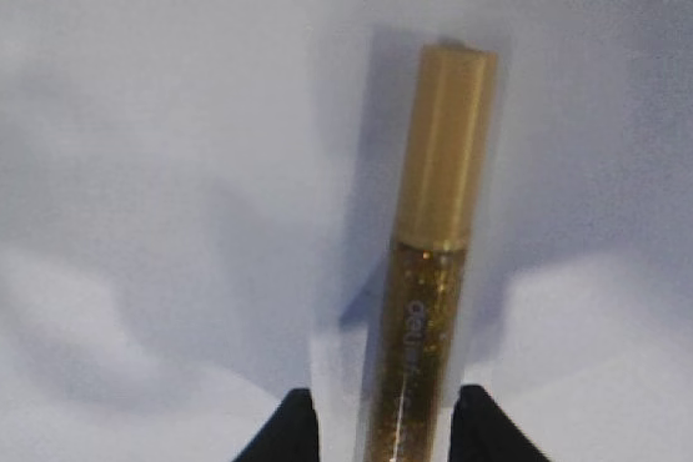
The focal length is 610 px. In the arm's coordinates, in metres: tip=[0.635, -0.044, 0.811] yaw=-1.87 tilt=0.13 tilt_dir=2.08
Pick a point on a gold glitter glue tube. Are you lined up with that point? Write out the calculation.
Gold glitter glue tube: pixel (416, 373)
Where the gripper would land: (381, 394)
Error right in the picture ≈ 0.007 m
Error up in the picture ≈ 0.006 m
Picture right, in the arm's axes = (cos(yaw), sin(yaw)) = (cos(-1.87), sin(-1.87)) = (-0.295, -0.956)
Picture up, in the arm's axes = (-sin(yaw), cos(yaw)) = (0.956, -0.295)
Move = error right × picture right + error up × picture up = 0.007 × (-0.295, -0.956) + 0.006 × (0.956, -0.295) = (0.004, -0.008) m
Goal = tip + move = (0.635, -0.044) + (0.004, -0.008) = (0.639, -0.052) m
Length of the move = √(0.004² + (-0.008)²) = 0.009 m
Lined up (within 0.02 m)? 0.009 < 0.02, so yes
